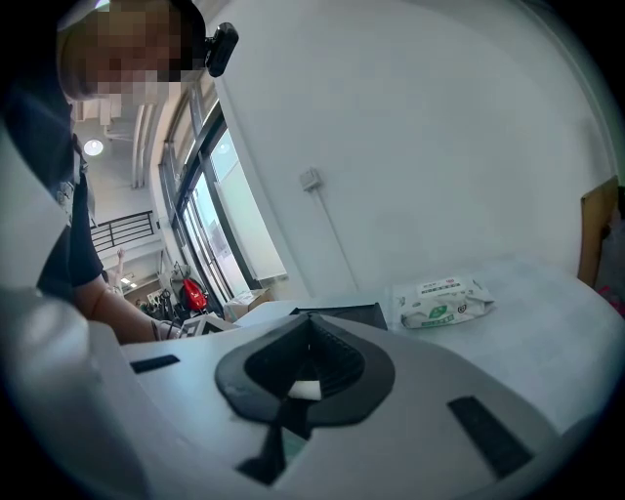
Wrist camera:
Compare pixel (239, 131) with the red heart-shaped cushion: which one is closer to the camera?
can't see any red heart-shaped cushion
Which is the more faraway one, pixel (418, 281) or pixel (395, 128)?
pixel (418, 281)
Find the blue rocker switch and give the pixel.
not in this picture
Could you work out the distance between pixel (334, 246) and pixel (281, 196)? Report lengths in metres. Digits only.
0.385
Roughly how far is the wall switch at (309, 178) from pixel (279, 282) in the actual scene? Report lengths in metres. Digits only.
1.254
